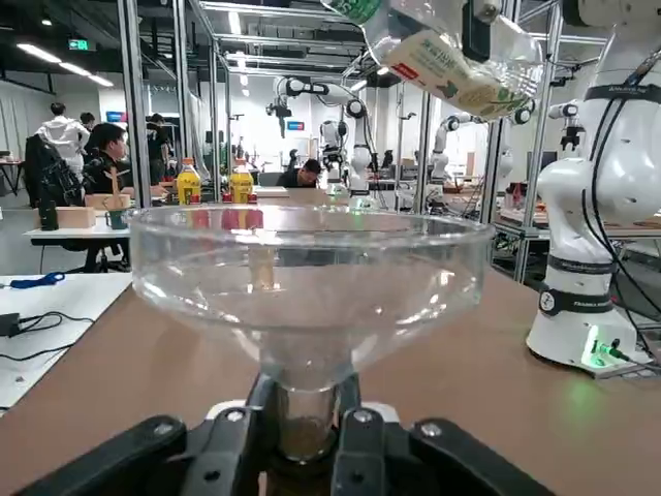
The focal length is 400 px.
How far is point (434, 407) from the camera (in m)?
0.638
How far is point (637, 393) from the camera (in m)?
0.683
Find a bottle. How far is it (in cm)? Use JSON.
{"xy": [411, 35], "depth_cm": 36.4}
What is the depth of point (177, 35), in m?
1.955
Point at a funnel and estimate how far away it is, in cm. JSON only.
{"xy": [317, 289], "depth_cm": 9.8}
